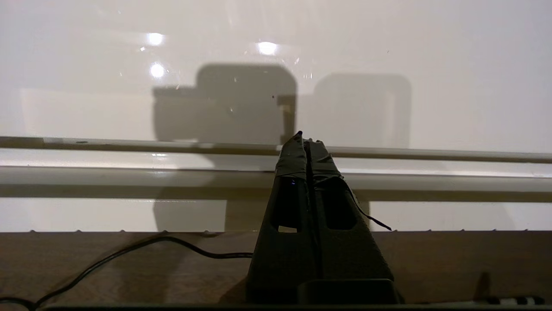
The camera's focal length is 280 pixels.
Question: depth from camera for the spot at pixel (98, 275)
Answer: Estimated at 23.7 in.

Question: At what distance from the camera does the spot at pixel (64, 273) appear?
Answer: The depth is 23.4 in.

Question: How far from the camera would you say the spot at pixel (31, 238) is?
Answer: The camera is 22.7 in from the spot at pixel (31, 238).

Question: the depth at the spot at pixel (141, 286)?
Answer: Approximately 24.2 in.

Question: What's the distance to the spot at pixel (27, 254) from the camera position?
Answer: The spot at pixel (27, 254) sits about 22.8 in away.

